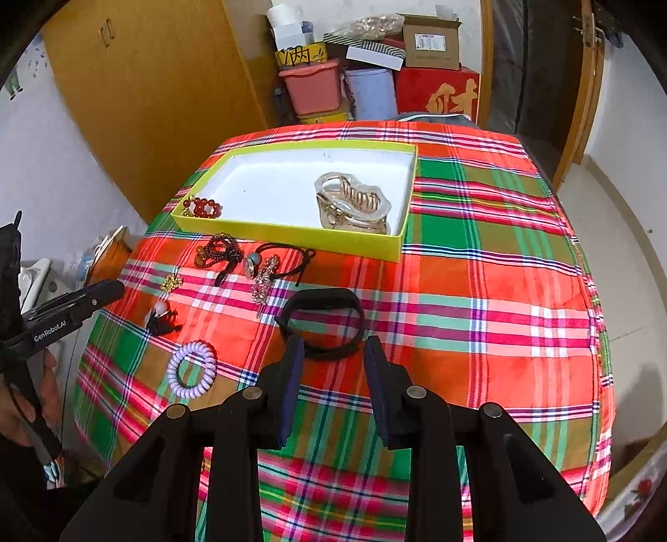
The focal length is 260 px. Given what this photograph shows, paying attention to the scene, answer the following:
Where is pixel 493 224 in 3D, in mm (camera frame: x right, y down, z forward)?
(164, -56, 219)

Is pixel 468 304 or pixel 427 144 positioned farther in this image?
pixel 427 144

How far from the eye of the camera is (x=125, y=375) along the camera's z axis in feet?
0.643

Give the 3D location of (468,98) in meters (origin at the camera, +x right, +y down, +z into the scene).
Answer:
(0.614, -0.816, 0.813)

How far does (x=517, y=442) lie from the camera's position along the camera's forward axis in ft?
0.159

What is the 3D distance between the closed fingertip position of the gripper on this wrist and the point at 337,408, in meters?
0.058

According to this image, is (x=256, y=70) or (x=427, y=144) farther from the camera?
(x=256, y=70)

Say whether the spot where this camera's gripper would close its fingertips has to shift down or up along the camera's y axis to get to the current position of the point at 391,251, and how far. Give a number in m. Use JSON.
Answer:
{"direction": "up", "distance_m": 0.060}

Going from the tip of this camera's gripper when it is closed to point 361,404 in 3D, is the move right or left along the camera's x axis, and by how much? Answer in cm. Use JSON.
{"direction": "right", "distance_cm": 1.9}

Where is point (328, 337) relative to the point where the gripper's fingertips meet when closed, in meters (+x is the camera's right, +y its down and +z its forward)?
(-0.003, 0.006, 0.059)

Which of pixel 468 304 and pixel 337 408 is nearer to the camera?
pixel 337 408

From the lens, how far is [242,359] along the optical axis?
19.0 cm

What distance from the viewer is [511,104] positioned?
1055 millimetres

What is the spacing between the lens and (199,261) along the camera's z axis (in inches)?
10.07

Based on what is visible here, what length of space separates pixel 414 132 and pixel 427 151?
6.3cm

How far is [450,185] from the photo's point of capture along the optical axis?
0.259m

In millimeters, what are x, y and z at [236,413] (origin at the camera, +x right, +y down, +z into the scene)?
(-29, 40, 67)

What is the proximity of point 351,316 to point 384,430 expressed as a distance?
0.419 feet

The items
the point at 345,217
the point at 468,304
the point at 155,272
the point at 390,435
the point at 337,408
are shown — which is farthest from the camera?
the point at 155,272

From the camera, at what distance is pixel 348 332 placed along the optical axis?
18.8 centimetres

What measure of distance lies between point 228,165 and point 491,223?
1.206ft

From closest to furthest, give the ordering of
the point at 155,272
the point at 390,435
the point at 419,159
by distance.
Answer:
the point at 390,435, the point at 155,272, the point at 419,159

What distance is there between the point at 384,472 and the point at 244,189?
1.134 ft

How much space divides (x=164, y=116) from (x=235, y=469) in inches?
38.47

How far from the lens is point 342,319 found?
195 mm

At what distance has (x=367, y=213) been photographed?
20.3cm

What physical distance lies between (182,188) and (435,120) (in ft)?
2.828
